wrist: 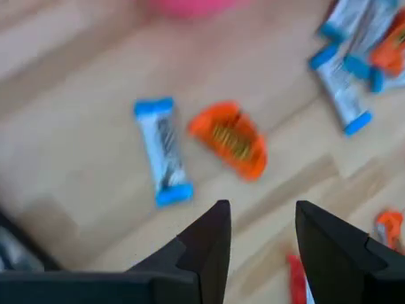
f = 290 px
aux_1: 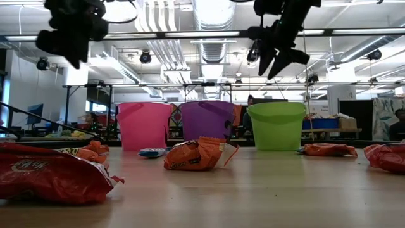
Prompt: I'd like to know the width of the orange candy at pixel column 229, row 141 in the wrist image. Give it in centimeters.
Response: 4.5

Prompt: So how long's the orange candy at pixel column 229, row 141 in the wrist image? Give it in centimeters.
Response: 7.9

